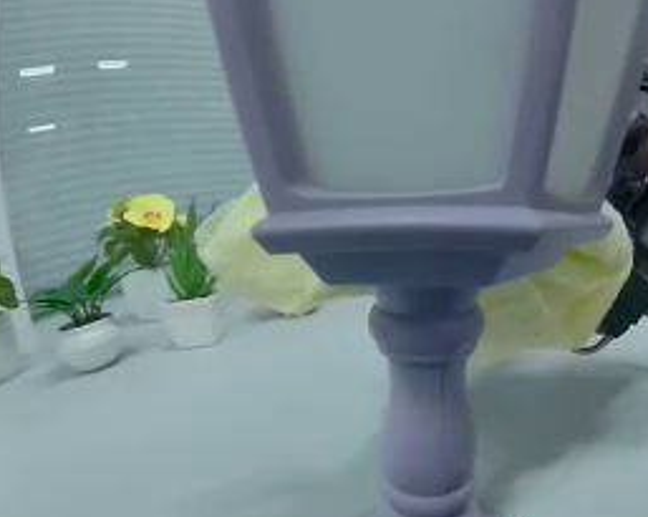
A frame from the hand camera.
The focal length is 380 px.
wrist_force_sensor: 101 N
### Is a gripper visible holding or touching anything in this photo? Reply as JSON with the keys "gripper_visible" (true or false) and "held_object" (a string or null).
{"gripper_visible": false, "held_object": null}

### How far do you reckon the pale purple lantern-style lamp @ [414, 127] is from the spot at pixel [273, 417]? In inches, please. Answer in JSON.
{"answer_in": 8.0}

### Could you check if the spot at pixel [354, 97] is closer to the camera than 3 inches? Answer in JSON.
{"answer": true}

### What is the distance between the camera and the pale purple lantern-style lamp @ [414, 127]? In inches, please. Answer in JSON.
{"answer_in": 1.9}

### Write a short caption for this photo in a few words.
Tabletop scene with small potted plants

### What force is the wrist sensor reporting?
The wrist force sensor reports 101 N.

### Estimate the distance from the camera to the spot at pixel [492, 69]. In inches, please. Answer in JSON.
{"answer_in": 1.7}

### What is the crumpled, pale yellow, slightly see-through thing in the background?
It looks like a thin plastic bag or sheet.

